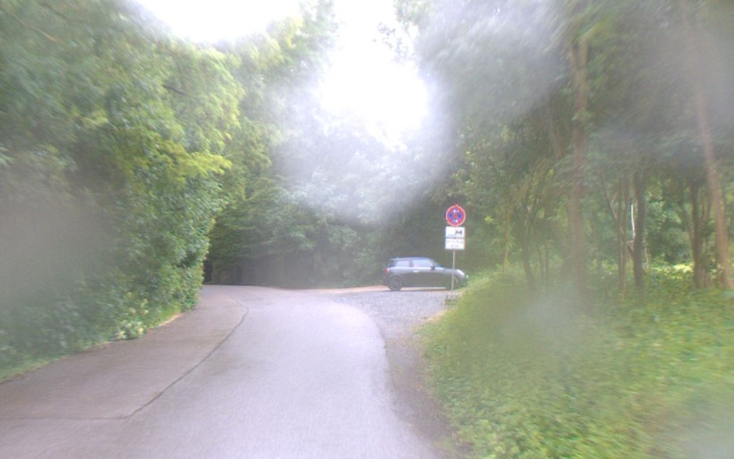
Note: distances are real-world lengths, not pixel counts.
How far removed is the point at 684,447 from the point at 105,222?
15315mm

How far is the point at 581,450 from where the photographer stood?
10668mm

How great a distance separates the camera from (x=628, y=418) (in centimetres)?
1069

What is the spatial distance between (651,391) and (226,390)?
6839mm

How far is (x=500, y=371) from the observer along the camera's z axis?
1620 cm

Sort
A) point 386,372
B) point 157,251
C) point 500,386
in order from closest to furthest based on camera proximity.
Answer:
point 500,386, point 386,372, point 157,251

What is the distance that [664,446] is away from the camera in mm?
9273

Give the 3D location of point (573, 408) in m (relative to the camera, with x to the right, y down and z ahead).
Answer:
(1.87, 1.55, 11.56)

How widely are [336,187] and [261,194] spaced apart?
5403mm

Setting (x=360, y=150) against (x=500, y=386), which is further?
(x=360, y=150)

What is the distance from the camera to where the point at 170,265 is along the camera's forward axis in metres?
37.4

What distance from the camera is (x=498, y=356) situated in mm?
18007

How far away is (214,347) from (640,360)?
12.4 metres

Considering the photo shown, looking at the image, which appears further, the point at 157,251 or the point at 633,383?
the point at 157,251

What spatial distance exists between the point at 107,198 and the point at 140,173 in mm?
1143

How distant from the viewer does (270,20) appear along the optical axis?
1253 inches

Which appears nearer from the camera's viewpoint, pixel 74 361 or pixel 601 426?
pixel 601 426

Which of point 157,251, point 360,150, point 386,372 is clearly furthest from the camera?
point 360,150

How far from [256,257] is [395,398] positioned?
63402 millimetres

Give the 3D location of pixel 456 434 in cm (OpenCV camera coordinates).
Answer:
(102, 226, 1453)

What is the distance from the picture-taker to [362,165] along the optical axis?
227 ft

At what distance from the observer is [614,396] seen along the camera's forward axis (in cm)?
1161

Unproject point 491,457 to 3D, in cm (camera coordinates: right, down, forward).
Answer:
(126, 220, 1277)
